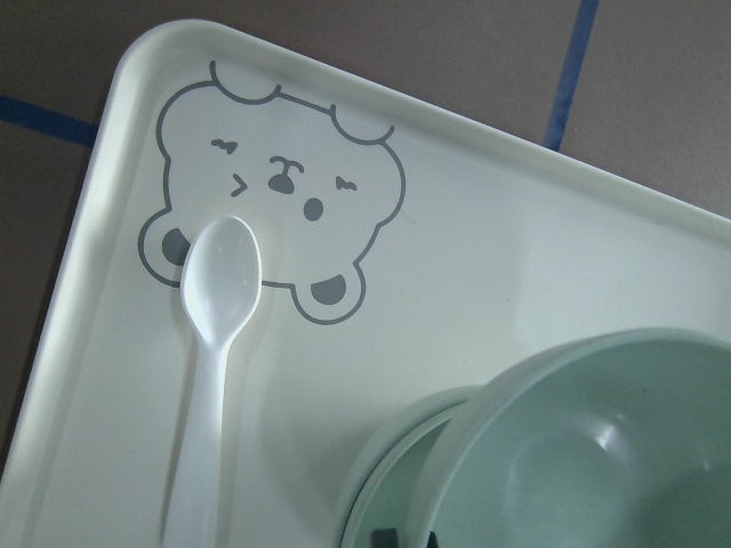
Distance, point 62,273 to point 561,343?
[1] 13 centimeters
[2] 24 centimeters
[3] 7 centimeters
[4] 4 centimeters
2
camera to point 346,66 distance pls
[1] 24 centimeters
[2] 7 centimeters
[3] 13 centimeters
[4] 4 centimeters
1
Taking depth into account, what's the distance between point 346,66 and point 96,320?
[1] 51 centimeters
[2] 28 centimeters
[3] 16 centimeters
3
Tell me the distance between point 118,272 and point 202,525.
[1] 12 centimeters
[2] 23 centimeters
1
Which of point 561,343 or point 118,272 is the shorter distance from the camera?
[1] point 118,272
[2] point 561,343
1
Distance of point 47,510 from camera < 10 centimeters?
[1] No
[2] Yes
1
